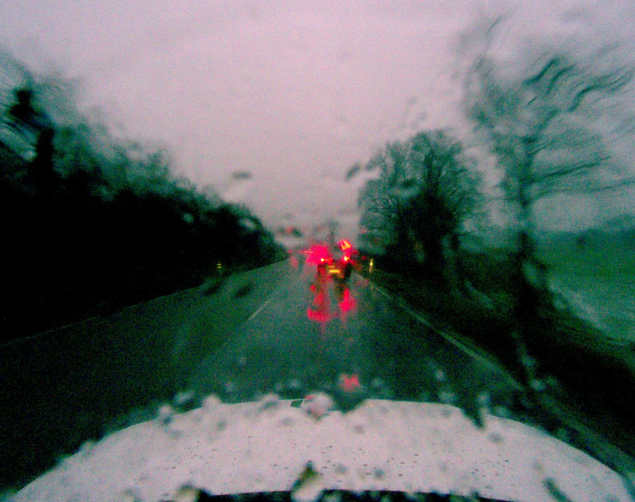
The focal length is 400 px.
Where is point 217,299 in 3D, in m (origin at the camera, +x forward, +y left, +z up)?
(12.90, 3.25, -1.53)

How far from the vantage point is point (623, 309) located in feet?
83.9

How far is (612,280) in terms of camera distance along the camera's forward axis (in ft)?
146

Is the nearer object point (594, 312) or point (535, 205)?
point (535, 205)

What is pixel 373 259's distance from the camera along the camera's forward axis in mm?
24709

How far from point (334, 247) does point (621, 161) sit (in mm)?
11652

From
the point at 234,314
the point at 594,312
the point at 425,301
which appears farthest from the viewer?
the point at 594,312

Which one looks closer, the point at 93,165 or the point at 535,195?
the point at 535,195

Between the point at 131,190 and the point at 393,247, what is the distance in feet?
101

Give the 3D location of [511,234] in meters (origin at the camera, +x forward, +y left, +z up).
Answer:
(11.70, -5.67, 0.49)

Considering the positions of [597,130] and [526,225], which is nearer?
[597,130]

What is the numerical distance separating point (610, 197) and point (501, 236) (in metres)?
3.46

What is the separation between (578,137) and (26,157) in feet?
75.7

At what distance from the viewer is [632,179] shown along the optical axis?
9.92 meters

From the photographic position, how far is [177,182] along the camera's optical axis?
25.5m

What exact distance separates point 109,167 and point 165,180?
4.97 meters

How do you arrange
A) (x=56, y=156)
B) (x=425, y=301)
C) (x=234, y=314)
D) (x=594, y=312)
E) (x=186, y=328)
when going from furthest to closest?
1. (x=594, y=312)
2. (x=56, y=156)
3. (x=425, y=301)
4. (x=234, y=314)
5. (x=186, y=328)

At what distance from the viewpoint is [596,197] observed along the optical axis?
893 centimetres

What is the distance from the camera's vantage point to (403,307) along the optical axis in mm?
10654

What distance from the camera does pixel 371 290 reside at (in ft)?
80.6

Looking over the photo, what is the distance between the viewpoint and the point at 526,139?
34.7 feet

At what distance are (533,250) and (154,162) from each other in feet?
70.0

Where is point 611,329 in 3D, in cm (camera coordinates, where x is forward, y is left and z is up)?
(2006, -1471, -388)
